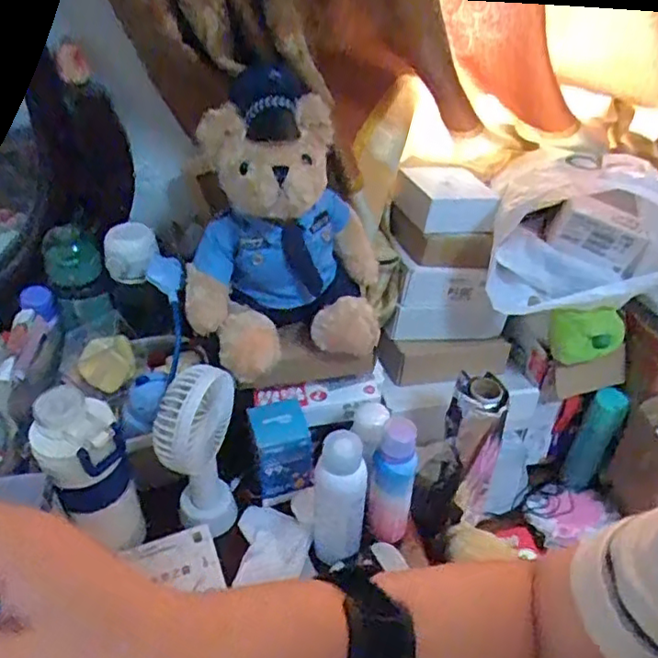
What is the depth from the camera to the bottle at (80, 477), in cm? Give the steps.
Edges: (50, 388), (130, 547)
True size parallel to the image plane ≈ 16.3 cm
Size in the image = √((130 - 50)² + (547 - 388)²) = 178 px
Focal length ≈ 620 px
Depth = focal length × true size / size in the image = 620 × 16.3 / 178 = 56.8 cm
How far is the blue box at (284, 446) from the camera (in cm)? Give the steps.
Edges: (272, 403), (287, 500)
True size parallel to the image plane ≈ 10.7 cm
Size in the image = √((287 - 272)² + (500 - 403)²) = 98 px
Depth = focal length × true size / size in the image = 620 × 10.7 / 98 = 67.7 cm
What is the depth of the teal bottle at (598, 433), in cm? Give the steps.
Edges: (618, 389), (570, 490)
True size parallel to the image plane ≈ 15.9 cm
Size in the image = √((618 - 570)² + (490 - 389)²) = 112 px
Depth = focal length × true size / size in the image = 620 × 15.9 / 112 = 88.0 cm
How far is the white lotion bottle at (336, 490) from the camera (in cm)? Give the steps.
Edges: (341, 429), (338, 563)
True size parallel to the image plane ≈ 12.9 cm
Size in the image = √((341 - 338)² + (563 - 429)²) = 134 px
Depth = focal length × true size / size in the image = 620 × 12.9 / 134 = 59.7 cm
